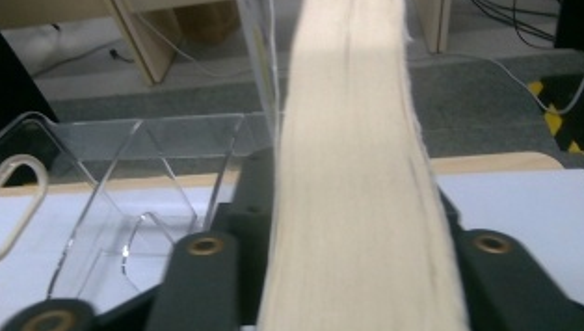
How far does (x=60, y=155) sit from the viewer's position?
12.54 inches

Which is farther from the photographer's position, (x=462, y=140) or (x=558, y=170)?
(x=462, y=140)

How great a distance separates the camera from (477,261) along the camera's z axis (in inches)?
2.68

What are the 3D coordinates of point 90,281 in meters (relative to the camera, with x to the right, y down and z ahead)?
(-0.174, 0.100, 0.348)

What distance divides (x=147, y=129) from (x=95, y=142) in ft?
0.17

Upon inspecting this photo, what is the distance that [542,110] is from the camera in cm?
128.0

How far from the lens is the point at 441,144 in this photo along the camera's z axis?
1.26 m

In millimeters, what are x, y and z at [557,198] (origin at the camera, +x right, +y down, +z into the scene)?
(218, 27, 332)

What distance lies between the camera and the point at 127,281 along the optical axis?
0.34 metres

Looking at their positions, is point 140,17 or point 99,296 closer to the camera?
point 99,296

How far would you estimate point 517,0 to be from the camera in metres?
1.69

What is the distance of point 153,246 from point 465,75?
1.39 meters

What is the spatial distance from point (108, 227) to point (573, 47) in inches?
53.99

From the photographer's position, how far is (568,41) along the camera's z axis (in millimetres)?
1197

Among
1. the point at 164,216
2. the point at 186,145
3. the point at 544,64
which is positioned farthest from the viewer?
the point at 544,64

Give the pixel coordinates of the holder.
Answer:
(82, 199)

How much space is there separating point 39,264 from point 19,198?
0.362ft

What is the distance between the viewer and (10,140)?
27.5 centimetres
